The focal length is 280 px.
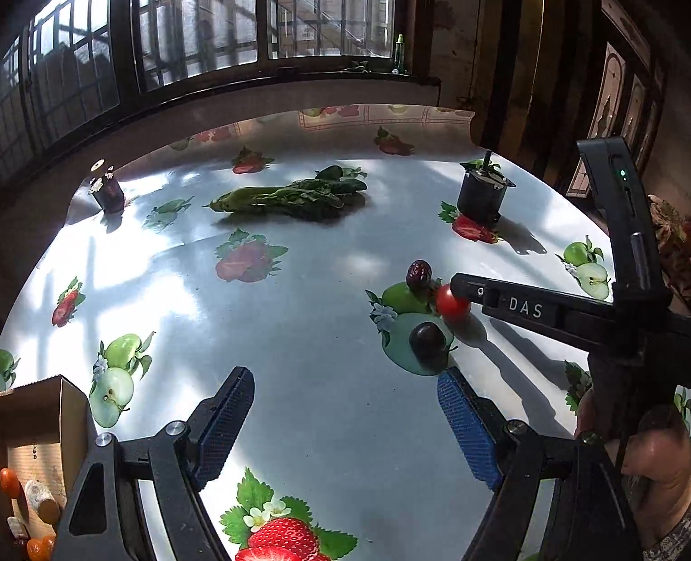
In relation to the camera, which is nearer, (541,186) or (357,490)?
(357,490)

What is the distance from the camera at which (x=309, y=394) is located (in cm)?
17.3

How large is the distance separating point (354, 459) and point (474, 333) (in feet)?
0.44

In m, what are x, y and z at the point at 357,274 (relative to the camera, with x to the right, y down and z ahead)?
(0.011, -0.005, 0.251)

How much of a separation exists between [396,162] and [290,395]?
0.40 m

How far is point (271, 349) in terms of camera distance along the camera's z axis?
0.20 m

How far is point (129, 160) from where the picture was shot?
0.83 m

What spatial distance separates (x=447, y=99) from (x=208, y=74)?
1086 millimetres

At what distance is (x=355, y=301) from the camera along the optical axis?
22.9cm

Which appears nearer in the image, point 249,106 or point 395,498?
point 395,498

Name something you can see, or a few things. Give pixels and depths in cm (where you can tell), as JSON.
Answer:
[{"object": "black motor-like block", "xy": [482, 195], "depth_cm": 29.7}, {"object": "cardboard box", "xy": [35, 424]}, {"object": "tomato", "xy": [452, 302], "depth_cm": 19.5}, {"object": "dark round fruit", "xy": [427, 339], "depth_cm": 18.4}, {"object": "date", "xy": [419, 275], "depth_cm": 22.9}, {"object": "small dark bottle", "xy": [108, 189]}]

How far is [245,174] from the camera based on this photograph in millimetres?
412

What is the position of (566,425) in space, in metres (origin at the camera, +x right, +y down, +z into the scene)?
(0.173, 0.110, 0.143)

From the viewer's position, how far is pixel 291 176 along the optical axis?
15.64 inches

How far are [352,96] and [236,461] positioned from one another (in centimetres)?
121.3

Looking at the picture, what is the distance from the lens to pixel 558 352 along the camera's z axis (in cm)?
18.9

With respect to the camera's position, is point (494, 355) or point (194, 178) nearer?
point (494, 355)

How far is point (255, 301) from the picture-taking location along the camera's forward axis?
228mm
